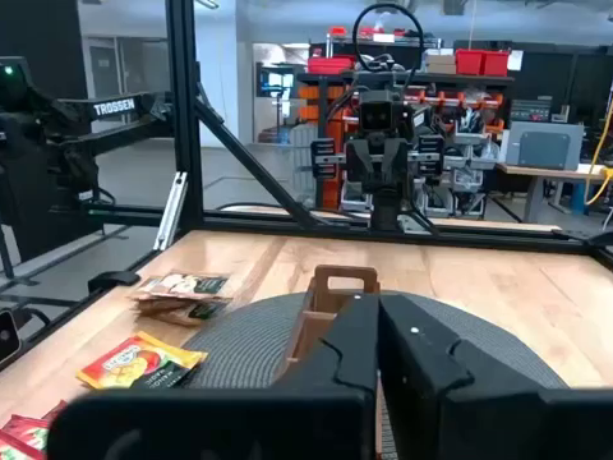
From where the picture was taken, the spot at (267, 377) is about 389 mm away.
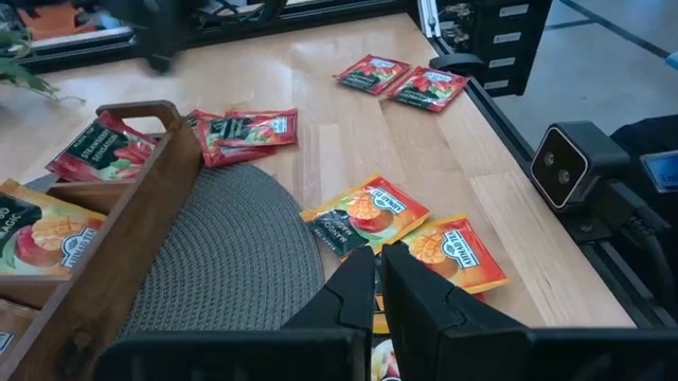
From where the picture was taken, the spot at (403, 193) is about 257 mm away.
